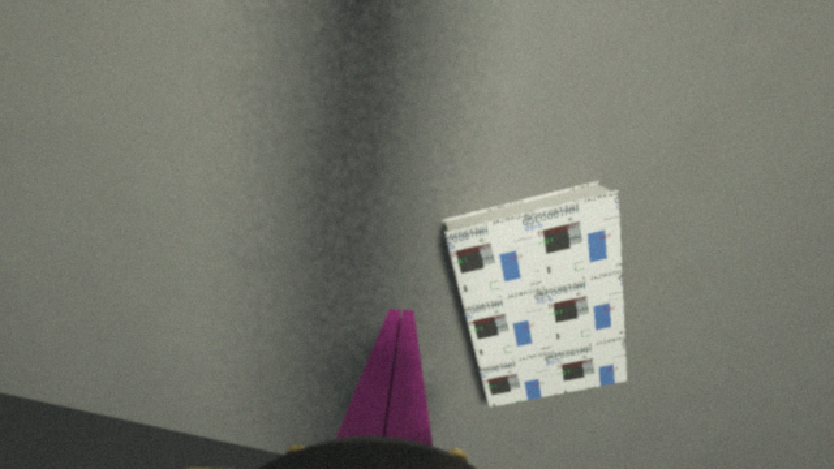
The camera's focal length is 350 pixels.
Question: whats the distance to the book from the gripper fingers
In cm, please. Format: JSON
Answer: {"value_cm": 15.3}

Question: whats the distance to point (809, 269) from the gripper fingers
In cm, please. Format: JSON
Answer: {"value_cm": 36.0}

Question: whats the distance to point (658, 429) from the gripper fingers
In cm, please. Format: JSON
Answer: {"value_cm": 37.0}

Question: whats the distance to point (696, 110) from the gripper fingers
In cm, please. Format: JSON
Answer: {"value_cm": 25.2}

